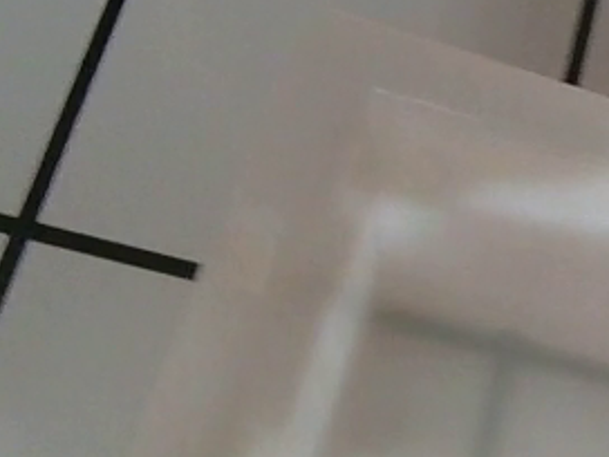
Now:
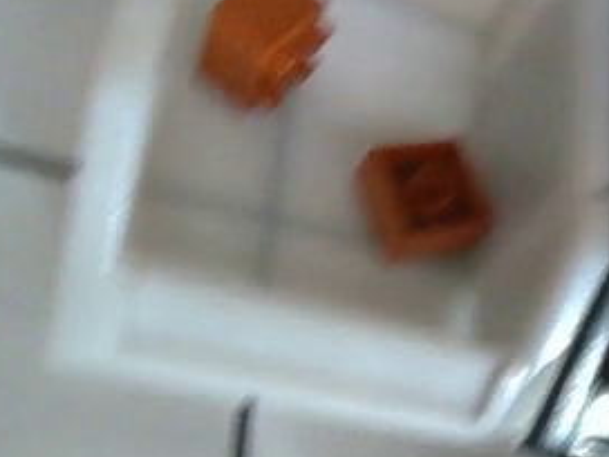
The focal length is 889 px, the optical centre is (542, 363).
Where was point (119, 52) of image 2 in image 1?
out of view
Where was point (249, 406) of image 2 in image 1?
out of view
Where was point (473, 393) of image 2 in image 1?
out of view
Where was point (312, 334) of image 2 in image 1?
out of view
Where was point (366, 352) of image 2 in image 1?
out of view
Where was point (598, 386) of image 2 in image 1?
out of view
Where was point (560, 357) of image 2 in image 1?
out of view
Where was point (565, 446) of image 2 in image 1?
out of view
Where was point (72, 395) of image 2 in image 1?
out of view
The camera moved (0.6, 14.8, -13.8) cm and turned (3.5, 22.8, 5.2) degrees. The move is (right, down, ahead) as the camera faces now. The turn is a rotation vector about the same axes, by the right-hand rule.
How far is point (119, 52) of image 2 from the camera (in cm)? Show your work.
Match in image 1: out of view, so can't triangulate
Depth by eye ≈ 18.0 cm
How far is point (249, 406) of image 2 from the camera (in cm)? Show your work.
Match in image 1: out of view, so can't triangulate
Depth by eye ≈ 24.6 cm
